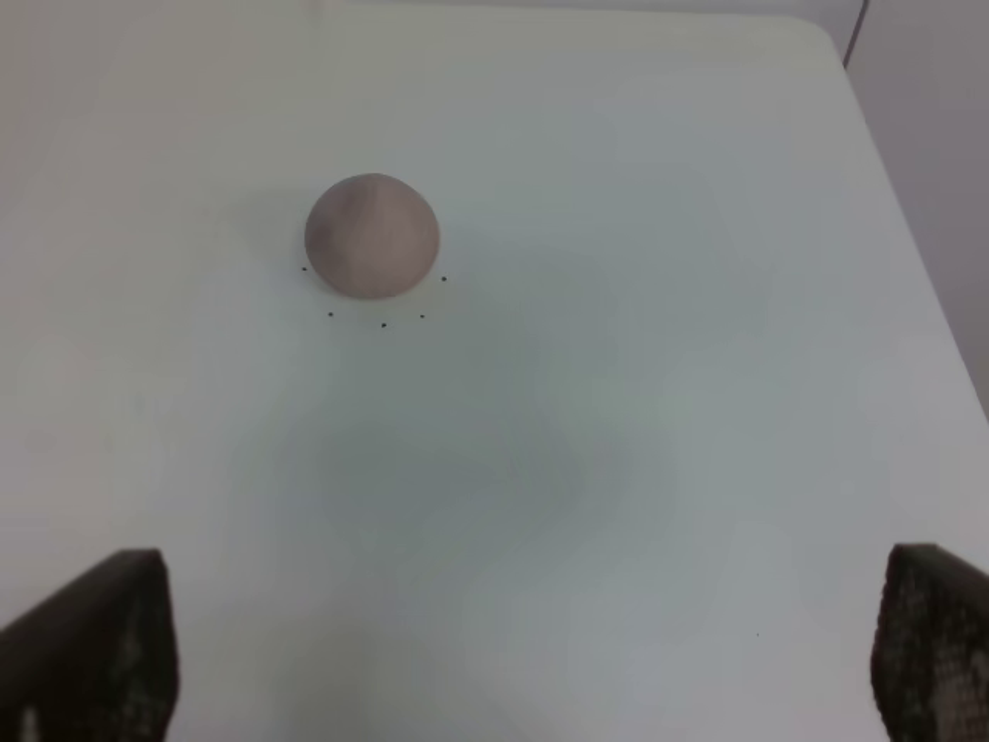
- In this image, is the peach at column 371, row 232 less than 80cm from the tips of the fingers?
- yes
